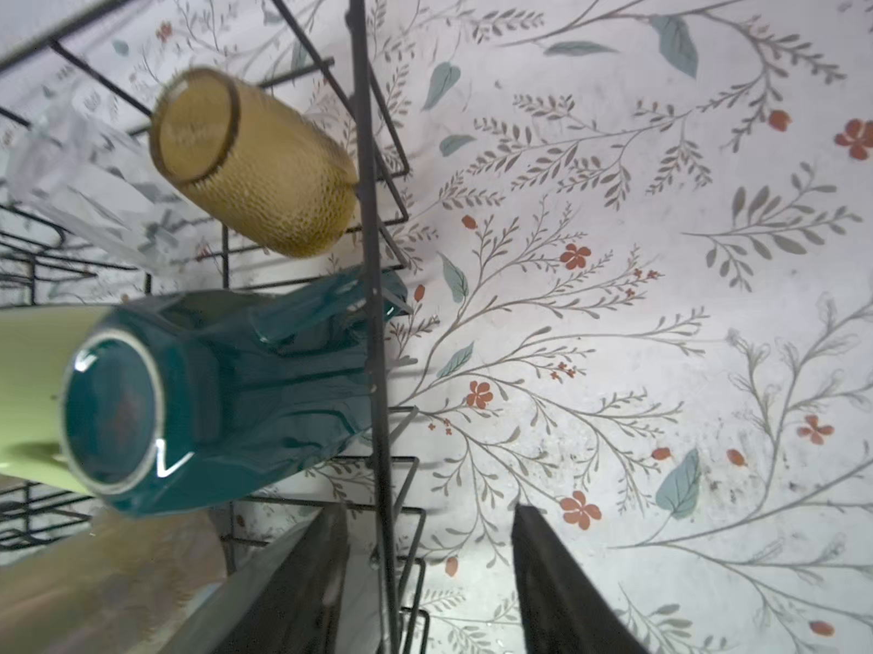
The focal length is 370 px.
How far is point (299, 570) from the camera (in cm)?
6.9
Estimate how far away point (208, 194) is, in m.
0.160
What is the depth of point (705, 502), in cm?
17.5
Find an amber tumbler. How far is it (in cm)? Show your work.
Position in the image: (261, 169)
Edges: (218, 218), (288, 106)
Apparent size = √((288 - 218)² + (218 - 106)²) = 132 px
Actual size ≈ 6.0 cm
Depth = focal length · actual size / apparent size = 370 · 6.0 / 132 = 16.8 cm
